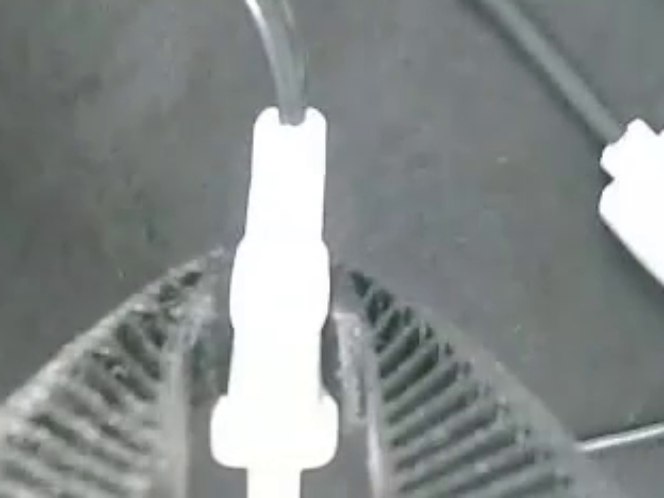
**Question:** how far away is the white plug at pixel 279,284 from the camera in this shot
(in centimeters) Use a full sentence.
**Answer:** Seen from the camera, the white plug at pixel 279,284 lies at a depth of 12.0 cm.

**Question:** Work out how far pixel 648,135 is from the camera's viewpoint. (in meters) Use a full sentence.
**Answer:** From the viewpoint of this photo, pixel 648,135 is 0.219 m away.

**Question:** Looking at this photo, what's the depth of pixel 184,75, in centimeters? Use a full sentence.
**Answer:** Relative to the camera, pixel 184,75 sits at a depth of 22.6 cm.

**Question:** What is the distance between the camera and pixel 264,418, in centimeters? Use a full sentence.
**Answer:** Seen from the camera, pixel 264,418 lies at a depth of 12.4 cm.

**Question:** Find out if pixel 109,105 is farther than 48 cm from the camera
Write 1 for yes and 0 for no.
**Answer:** 0

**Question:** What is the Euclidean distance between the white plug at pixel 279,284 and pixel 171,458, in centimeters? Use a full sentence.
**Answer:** The actual distance between the white plug at pixel 279,284 and pixel 171,458 is close to 2.8 cm.

